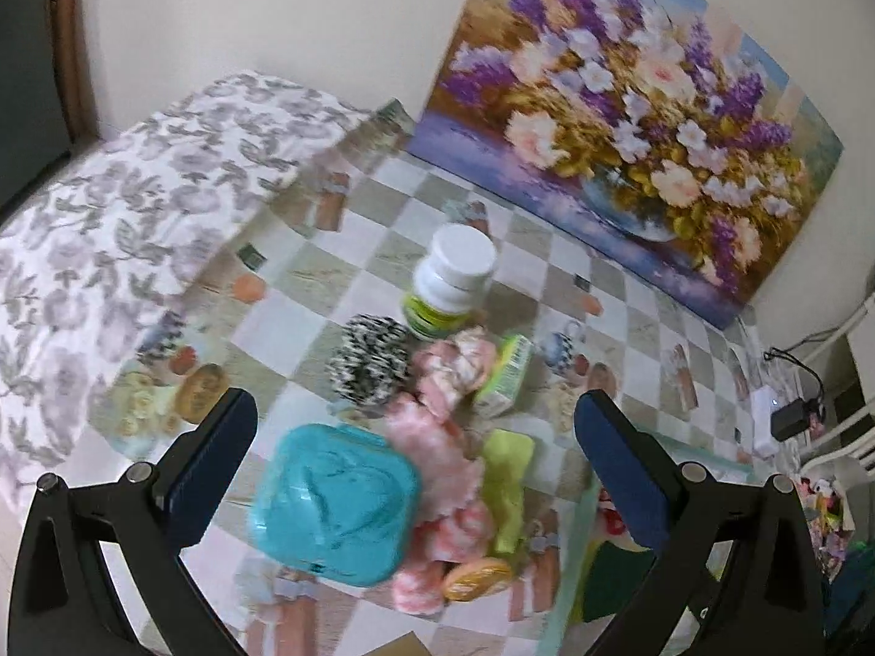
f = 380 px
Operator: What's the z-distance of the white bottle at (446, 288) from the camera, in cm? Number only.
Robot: 28.1
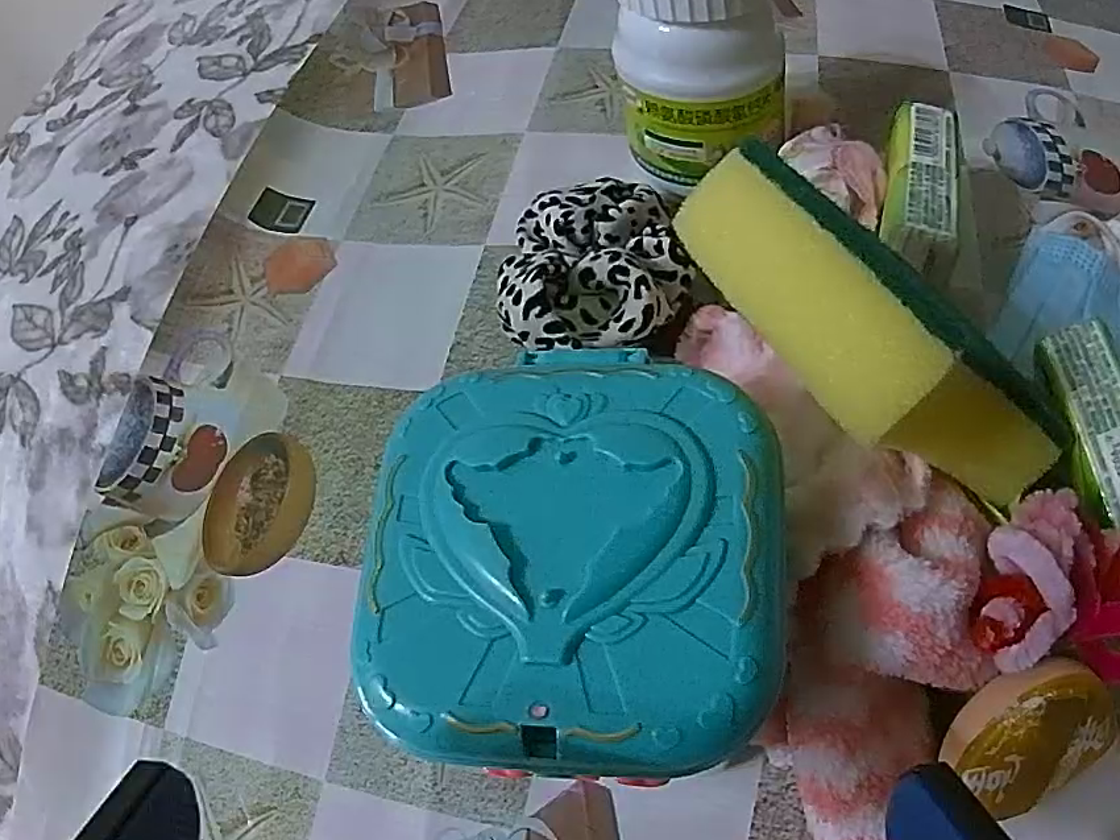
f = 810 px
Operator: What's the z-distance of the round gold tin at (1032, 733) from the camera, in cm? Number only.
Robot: 16.0
